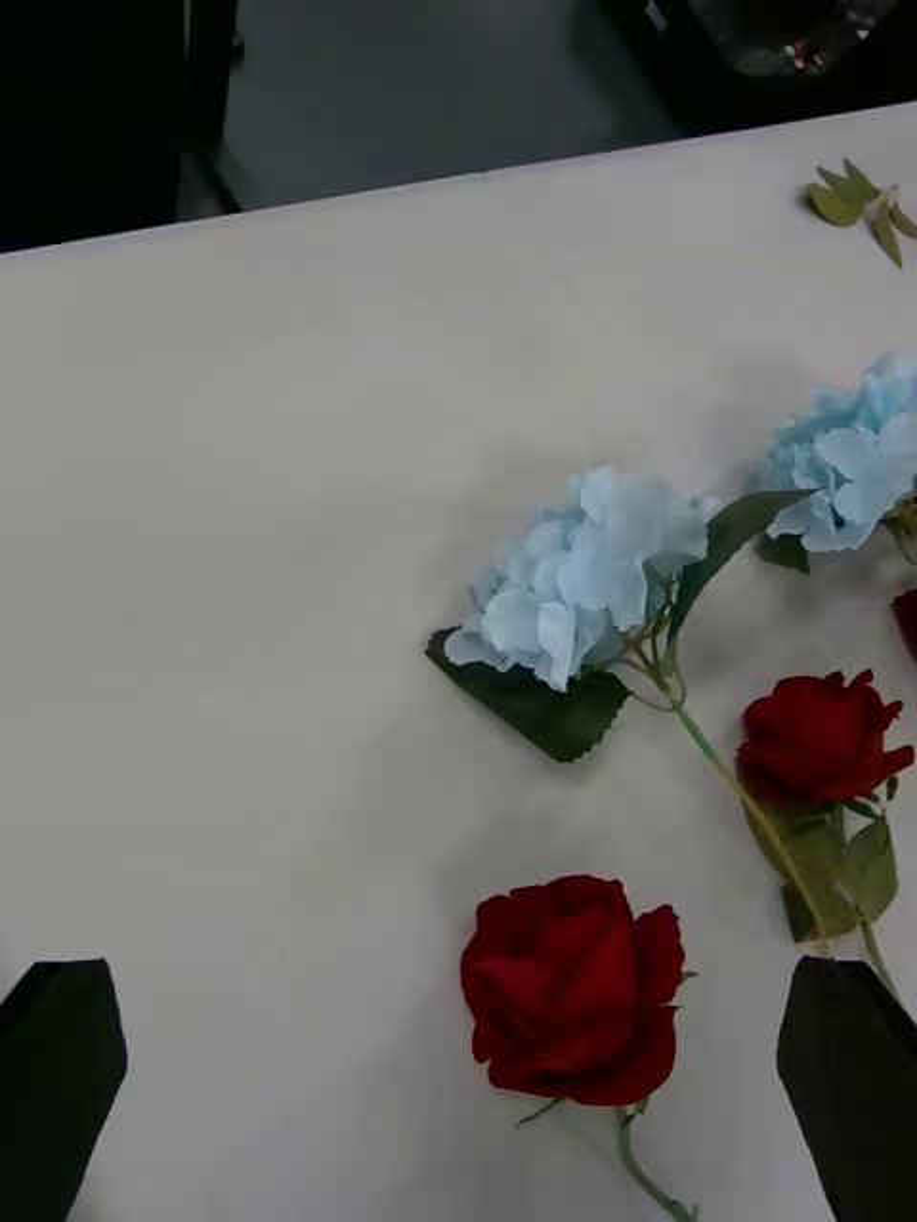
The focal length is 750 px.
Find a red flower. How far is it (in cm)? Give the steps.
Position in the image: (572, 984)
Opposite edges: (461, 978), (674, 1000)
Span in the image = sqrt((674 - 461)^2 + (1000 - 978)^2) = 214 px
True span: about 8.3 cm
Distance from the camera = focal length * true span / span in the image = 750 * 8.3 / 214 = 29.1 cm
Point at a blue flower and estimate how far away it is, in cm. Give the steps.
Position in the image: (583, 573)
Opposite edges: (500, 670), (668, 486)
Span in the image = sqrt((668 - 500)^2 + (670 - 486)^2) = 249 px
True span: about 11.1 cm
Distance from the camera = focal length * true span / span in the image = 750 * 11.1 / 249 = 33.4 cm
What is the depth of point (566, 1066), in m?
0.268
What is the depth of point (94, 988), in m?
0.098
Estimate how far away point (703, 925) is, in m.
0.366
